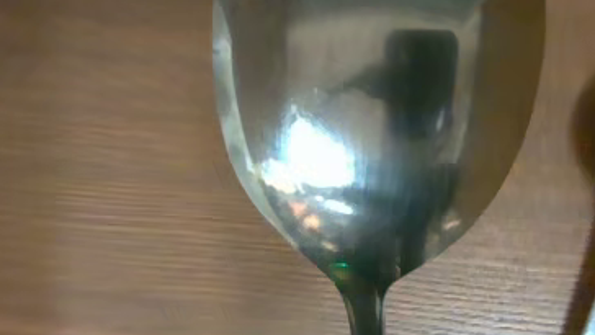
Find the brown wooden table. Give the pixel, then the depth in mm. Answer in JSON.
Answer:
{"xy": [26, 229], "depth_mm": 217}

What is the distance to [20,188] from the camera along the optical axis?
0.22 m

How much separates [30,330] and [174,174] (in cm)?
8.6

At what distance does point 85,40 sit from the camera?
20.9 centimetres

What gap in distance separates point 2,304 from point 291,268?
115mm

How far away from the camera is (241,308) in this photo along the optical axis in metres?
0.21

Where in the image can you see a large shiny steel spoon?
[378,97]

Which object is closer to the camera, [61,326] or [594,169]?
[594,169]

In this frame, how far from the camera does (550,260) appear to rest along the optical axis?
195mm

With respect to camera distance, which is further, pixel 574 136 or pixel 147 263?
pixel 147 263

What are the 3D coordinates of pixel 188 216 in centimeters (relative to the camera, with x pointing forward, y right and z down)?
(21.0, -4.1, 1.9)

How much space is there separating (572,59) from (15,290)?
0.23m

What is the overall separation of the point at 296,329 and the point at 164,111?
0.10 m

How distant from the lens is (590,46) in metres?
0.19

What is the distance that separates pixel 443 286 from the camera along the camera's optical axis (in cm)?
20.0

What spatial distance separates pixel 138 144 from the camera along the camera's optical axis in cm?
21.0

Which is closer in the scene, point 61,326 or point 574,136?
point 574,136

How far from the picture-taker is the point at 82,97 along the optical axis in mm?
211

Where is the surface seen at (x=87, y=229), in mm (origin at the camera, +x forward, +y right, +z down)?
(215, -80, 24)
